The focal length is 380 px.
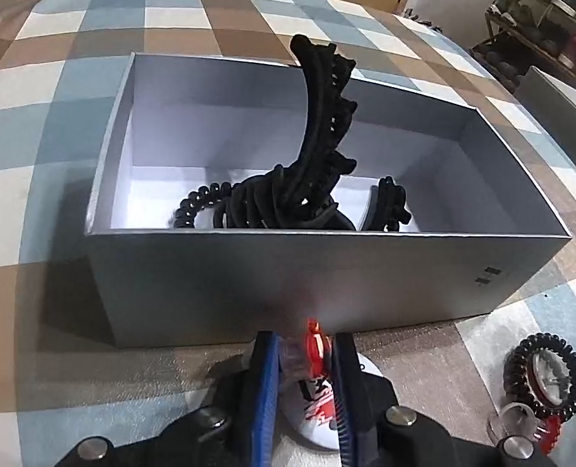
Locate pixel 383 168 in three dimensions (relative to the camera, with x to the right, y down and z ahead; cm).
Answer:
(5.5, -3.9, 21.8)

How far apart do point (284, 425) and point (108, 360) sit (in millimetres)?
67

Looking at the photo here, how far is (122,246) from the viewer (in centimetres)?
8.3

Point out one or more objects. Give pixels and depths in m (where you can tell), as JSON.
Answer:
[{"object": "shoe rack", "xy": [571, 6], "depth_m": 0.971}, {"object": "grey open box", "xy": [322, 270], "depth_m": 0.108}, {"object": "small red clip", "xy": [314, 351], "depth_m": 0.116}, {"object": "round white badge", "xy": [319, 413], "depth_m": 0.121}, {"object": "black coil hair tie", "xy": [550, 376]}]

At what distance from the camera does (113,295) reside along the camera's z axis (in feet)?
0.319

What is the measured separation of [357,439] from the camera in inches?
2.72

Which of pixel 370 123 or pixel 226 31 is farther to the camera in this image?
pixel 226 31

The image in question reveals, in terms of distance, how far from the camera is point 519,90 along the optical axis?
1.636 ft

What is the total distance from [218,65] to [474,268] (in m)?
0.129

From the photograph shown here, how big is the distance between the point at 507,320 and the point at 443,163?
98 millimetres

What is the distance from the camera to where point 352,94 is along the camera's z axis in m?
0.173

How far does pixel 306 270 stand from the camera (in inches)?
4.17

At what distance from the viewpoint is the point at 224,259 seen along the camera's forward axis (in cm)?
9.4

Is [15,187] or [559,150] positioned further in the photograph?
[559,150]

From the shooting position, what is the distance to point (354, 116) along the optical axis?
183mm

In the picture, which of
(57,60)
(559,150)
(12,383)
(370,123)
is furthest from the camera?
(559,150)

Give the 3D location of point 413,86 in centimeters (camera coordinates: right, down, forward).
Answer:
(12.3, -14.8, 34.9)

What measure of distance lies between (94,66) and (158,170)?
136 mm
